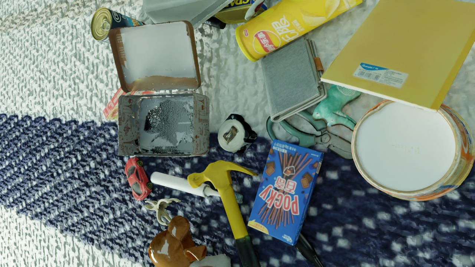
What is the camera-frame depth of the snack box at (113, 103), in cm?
79.1
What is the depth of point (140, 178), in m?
0.786
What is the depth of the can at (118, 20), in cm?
80.6
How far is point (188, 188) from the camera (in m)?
0.686
